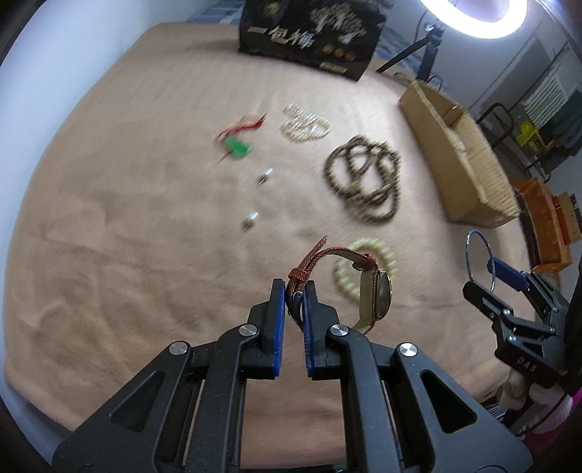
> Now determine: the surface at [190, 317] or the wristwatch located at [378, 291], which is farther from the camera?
The surface at [190, 317].
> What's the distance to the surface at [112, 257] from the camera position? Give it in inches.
5.8 in from the camera.
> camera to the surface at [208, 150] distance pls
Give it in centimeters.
20.7 cm or so.
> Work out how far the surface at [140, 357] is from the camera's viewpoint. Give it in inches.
It's 4.9 in away.
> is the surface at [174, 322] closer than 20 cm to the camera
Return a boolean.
true
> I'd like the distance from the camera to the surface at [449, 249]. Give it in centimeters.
About 23.3 cm from the camera.
